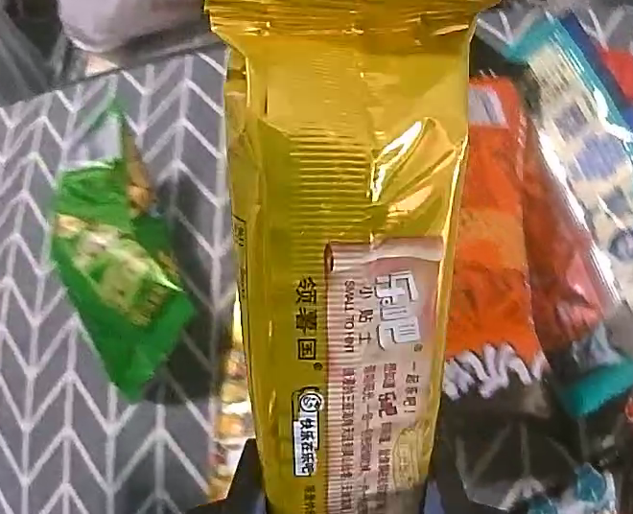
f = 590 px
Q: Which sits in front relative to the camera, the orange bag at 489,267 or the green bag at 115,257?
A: It looks like the orange bag is nearer.
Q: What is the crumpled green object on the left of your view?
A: A snack packet.
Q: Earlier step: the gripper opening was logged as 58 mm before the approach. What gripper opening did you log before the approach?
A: I logged a gripper opening of 58 mm before the approach.
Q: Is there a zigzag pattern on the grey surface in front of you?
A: Yes, there is.
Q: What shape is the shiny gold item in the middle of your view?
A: Long and roughly rectangular.
